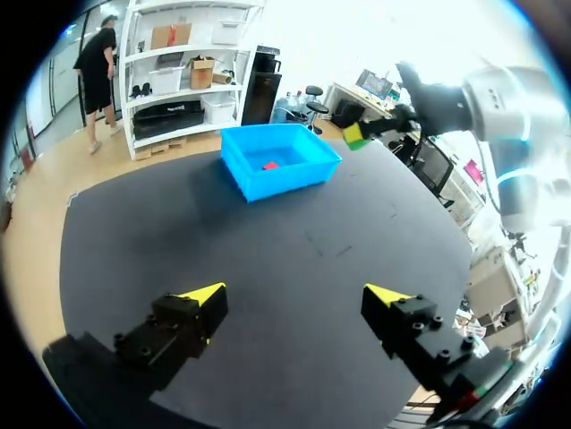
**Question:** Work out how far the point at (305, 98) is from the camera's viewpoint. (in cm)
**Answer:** 214.3 cm

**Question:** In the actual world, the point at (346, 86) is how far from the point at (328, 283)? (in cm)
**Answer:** 293.6 cm

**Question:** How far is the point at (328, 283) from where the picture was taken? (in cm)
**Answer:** 27.9 cm

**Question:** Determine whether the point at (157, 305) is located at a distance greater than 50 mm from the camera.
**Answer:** Yep

